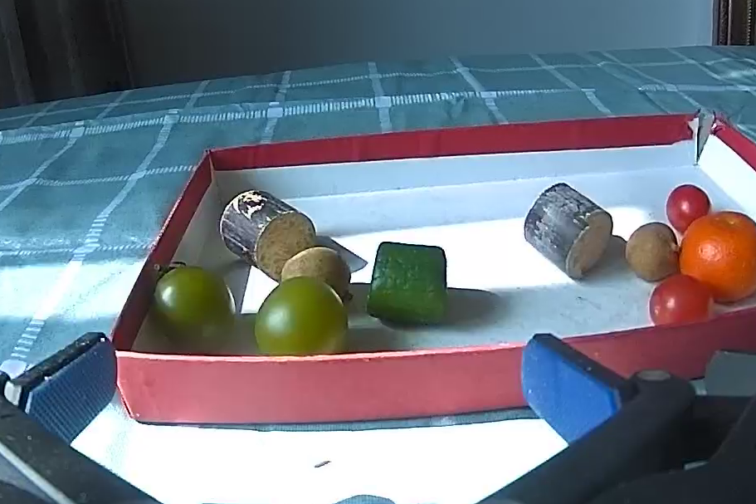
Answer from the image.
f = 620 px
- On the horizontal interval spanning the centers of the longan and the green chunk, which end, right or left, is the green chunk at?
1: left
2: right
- 1: left
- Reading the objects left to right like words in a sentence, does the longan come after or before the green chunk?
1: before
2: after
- 2: after
